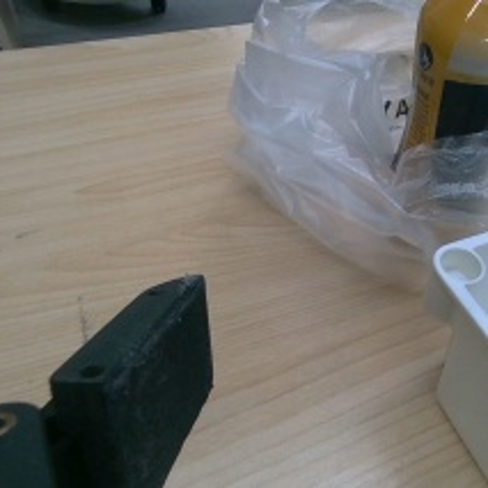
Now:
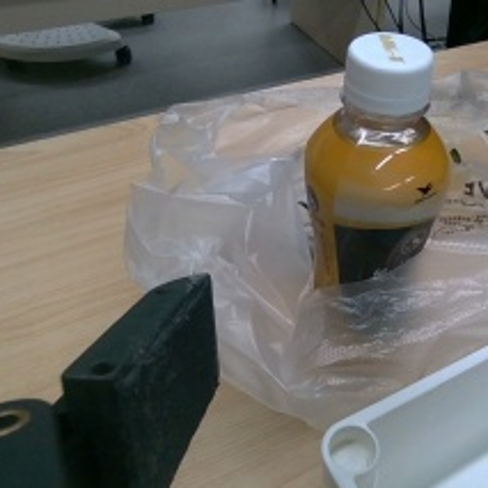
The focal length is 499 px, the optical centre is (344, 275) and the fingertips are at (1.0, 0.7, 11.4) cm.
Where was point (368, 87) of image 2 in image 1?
out of view
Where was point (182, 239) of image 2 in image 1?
[288, 99]
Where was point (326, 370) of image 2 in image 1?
[434, 202]
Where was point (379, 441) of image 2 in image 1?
[484, 263]
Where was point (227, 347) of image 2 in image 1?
[340, 179]
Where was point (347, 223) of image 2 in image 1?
[458, 79]
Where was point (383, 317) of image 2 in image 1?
[486, 164]
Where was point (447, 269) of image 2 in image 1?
out of view
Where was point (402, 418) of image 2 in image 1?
out of view
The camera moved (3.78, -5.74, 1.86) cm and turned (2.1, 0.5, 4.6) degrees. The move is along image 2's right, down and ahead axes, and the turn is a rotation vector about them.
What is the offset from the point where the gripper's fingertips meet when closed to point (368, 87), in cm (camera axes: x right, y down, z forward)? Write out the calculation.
Match in image 1: out of view, so can't triangulate
Estimated depth: about 16.4 cm
Right of the camera = (x - centre x) * depth / focal length = (368 - 344) * 16.4 / 499 = 0.8 cm
Down from the camera = (y - centre y) * depth / focal length = (87 - 275) * 16.4 / 499 = -6.2 cm
Offset = (right, down, depth) - fingertips = (0.8, -6.2, 16.4) - (1.0, 0.7, 11.4) = (-0.2, -6.9, 5.0) cm
Between the fingers? no
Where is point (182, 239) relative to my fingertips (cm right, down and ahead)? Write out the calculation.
Match in image 1: (288, 99)
Lens distortion: small
Corrected for the turn = (288, 99) rotated by (-2.1, -0.5, -4.6) degrees = (271, 124)
Shift in y = 124 - 239 = -115 px
Pixels from centre = 124 - 275 = -151 px
Depth = (focal length * move down - pixels from centre * move ahead) / shift = (499 * (-5.74) - (-151) * 1.86) / (-115) = (-2864.26 - (-280.86)) / (-115) = -2583.4 / (-115) = 22.5 cm
Right of the camera = (x - centre x) * depth / focal length = (182 - 344) * 22.5 / 499 = -7.3 cm
Down from the camera = (y - centre y) * depth / focal length = (239 - 275) * 22.5 / 499 = -1.6 cm
Offset = (right, down, depth) - fingertips = (-7.3, -1.6, 22.5) - (1.0, 0.7, 11.4) = (-8.3, -2.3, 11.1) cm
Between the fingers? no
